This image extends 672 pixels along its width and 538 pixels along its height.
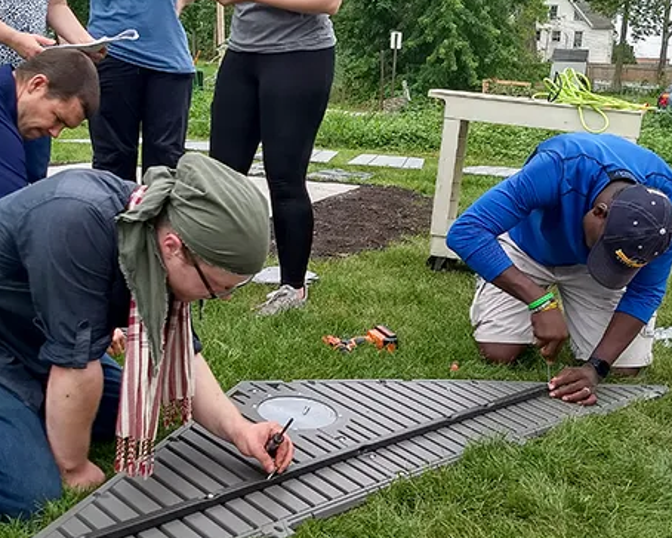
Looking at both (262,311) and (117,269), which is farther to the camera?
(262,311)

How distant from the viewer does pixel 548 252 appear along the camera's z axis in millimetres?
3336

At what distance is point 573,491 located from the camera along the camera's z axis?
2.24 metres

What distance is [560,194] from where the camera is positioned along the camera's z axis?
3.00m

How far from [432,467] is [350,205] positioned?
3.86 meters

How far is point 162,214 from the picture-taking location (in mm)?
1766

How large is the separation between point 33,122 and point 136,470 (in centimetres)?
113

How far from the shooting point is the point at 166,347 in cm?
203

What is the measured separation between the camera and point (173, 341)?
6.69ft

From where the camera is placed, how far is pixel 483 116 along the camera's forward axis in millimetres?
4094

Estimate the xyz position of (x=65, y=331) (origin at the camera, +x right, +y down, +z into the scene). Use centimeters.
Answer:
(-58, 13, 187)

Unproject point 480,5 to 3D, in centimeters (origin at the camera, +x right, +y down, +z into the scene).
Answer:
(393, -718, 2328)

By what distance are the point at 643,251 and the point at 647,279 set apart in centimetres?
42

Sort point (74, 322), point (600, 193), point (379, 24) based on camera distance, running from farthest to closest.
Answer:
point (379, 24)
point (600, 193)
point (74, 322)

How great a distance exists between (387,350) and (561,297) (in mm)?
753

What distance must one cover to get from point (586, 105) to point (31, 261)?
2846 millimetres

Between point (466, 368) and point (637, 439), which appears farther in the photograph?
point (466, 368)

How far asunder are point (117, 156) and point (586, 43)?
55824mm

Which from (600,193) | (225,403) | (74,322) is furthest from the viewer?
(600,193)

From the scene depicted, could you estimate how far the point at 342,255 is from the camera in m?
4.58

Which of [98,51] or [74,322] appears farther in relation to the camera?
[98,51]

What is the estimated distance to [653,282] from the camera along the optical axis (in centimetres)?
297

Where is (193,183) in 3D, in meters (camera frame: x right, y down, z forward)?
(-0.29, -0.17, 1.72)
